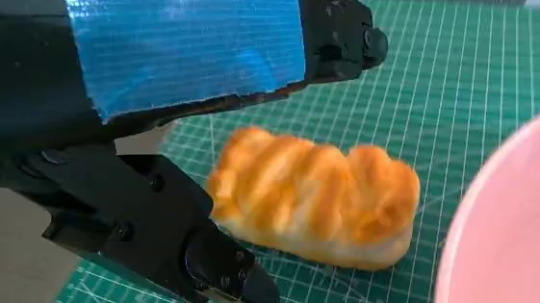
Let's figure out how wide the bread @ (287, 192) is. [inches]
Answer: 2.2
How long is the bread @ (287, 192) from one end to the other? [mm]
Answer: 107
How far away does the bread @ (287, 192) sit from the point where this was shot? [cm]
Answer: 18.8
